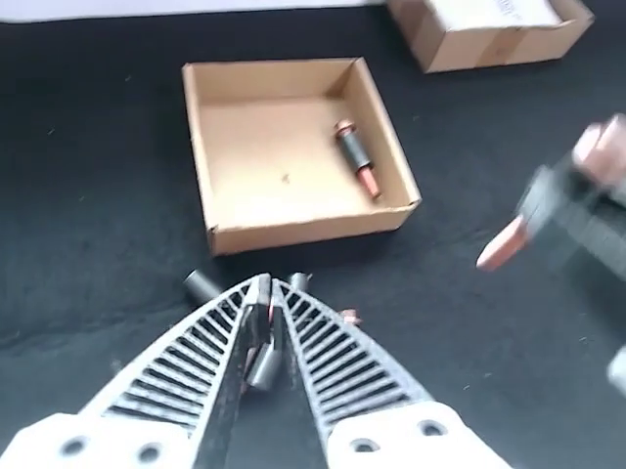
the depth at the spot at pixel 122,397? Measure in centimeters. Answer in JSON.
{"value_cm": 8.3}
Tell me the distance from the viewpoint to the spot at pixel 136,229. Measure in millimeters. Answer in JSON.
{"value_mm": 322}
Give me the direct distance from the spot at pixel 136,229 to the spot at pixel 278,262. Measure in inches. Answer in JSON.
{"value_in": 4.1}
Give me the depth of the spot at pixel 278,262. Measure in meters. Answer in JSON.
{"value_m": 0.328}
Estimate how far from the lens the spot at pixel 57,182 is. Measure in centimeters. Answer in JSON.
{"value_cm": 33.0}
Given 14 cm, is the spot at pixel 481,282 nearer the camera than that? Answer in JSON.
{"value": false}
